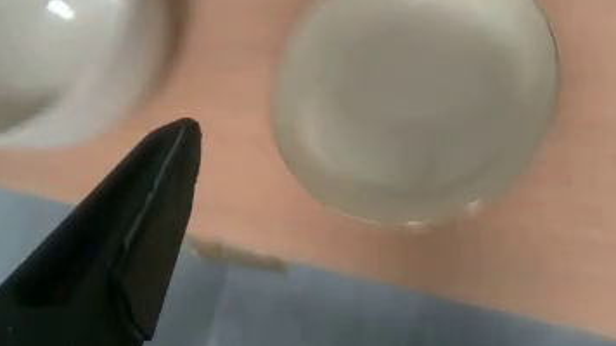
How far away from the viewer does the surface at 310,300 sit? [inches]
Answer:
approximately 41.0 in
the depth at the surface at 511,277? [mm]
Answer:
approximately 268 mm
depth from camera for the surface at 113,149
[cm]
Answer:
approximately 39.7 cm
